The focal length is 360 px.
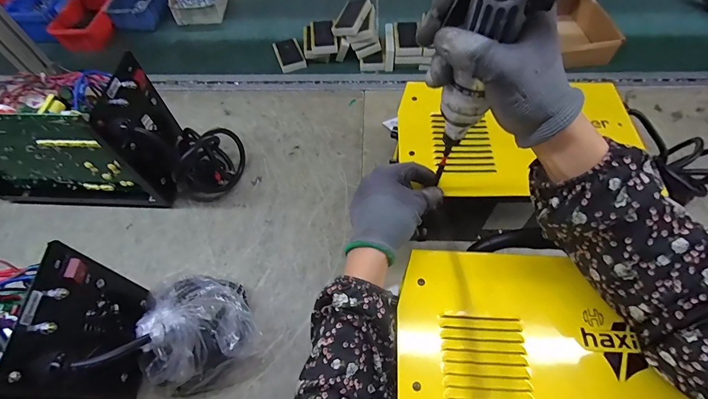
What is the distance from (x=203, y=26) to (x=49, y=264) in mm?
675

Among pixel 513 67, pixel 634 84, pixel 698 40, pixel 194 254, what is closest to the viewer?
pixel 513 67

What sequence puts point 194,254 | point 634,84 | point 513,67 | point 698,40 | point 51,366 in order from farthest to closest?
point 698,40 > point 634,84 > point 194,254 > point 51,366 > point 513,67

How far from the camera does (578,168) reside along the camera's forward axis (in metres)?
0.272

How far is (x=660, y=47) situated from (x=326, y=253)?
0.890 metres

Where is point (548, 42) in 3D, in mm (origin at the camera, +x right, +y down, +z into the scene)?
(132, -106, 242)

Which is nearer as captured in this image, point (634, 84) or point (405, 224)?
point (405, 224)

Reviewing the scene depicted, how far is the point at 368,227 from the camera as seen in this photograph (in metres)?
0.348

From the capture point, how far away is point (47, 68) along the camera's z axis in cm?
70.9

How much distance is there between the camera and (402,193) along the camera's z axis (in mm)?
365

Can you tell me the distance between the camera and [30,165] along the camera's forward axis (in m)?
0.526

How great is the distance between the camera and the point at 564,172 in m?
0.280

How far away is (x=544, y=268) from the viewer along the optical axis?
1.221 feet

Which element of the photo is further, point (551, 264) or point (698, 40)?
point (698, 40)

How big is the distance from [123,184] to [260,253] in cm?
23.6

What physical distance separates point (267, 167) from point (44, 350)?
1.249 ft

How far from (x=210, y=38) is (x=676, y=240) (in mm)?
859

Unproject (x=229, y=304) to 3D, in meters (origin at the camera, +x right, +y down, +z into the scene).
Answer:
(-0.151, 0.127, 0.432)

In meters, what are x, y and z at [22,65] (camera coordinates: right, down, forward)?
(-0.628, -0.254, 0.674)

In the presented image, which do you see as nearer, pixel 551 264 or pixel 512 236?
pixel 551 264

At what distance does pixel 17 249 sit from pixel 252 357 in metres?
0.423

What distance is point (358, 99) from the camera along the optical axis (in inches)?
27.24

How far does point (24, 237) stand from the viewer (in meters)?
0.570
